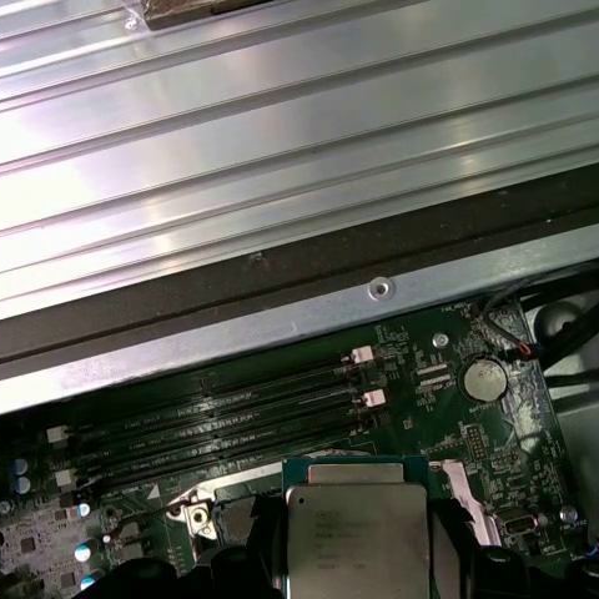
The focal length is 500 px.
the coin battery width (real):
2.2 centimetres.
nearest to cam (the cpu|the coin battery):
The cpu.
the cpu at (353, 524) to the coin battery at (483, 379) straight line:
11.5 centimetres.
